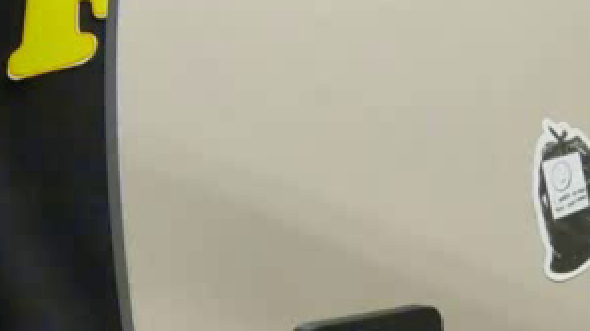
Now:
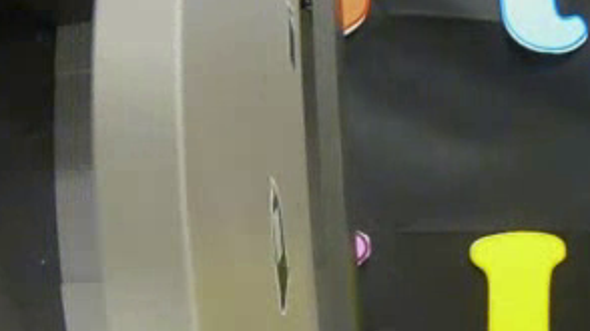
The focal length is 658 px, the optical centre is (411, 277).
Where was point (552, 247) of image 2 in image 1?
out of view
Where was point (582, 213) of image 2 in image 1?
out of view
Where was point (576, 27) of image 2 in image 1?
out of view
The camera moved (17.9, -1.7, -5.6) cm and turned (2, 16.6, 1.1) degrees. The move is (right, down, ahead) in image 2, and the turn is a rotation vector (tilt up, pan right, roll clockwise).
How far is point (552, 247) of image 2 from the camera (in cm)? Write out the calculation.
In image 1: out of view, so can't triangulate
Depth ≈ 106.0 cm
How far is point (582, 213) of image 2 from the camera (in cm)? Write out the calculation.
In image 1: out of view, so can't triangulate
Depth ≈ 106.3 cm
